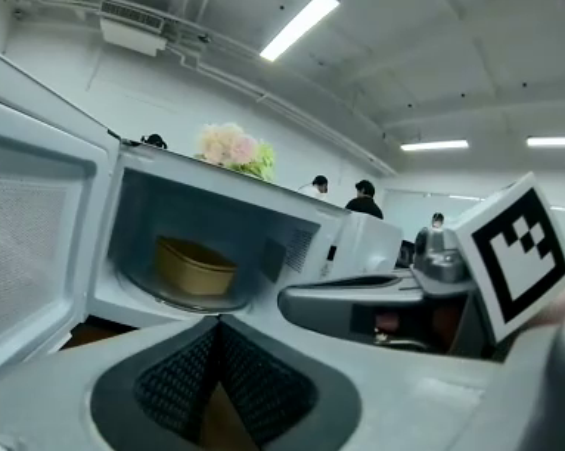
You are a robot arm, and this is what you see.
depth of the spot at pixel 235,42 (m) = 2.24
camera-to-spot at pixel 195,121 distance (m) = 3.04
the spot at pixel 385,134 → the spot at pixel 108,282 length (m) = 4.80
